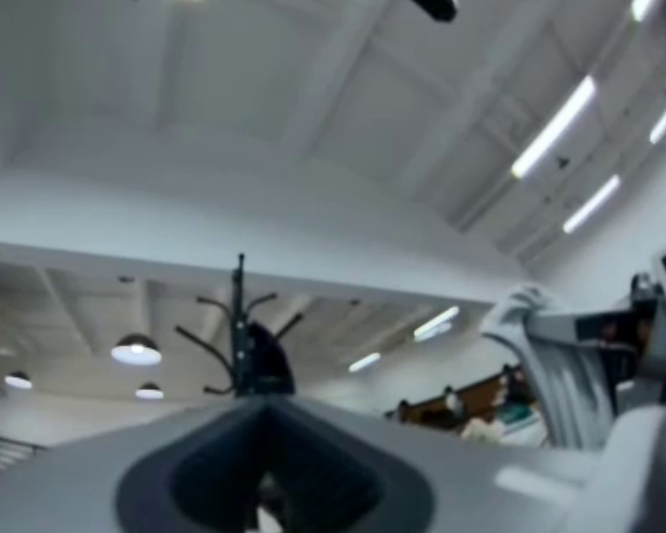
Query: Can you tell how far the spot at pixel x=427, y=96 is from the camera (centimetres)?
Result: The camera is 260.9 centimetres from the spot at pixel x=427, y=96.
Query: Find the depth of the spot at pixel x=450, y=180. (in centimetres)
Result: About 356.3 centimetres from the camera.
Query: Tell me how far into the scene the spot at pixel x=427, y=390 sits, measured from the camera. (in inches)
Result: Depth: 240.5 inches.
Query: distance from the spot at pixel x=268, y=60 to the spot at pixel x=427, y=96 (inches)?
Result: My estimate is 67.4 inches.
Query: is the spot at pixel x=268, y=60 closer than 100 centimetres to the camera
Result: No
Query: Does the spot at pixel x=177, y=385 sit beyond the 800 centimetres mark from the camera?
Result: No
